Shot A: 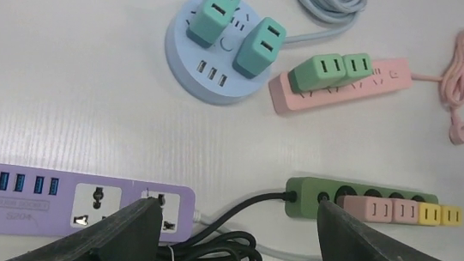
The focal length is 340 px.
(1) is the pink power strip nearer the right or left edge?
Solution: Right.
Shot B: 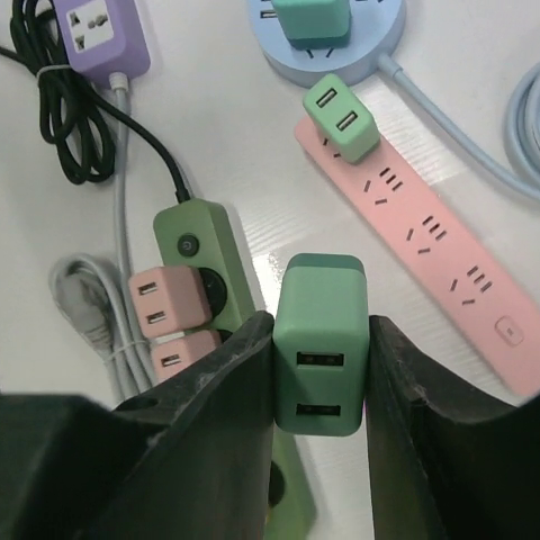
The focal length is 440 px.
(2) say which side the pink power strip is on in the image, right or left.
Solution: Right.
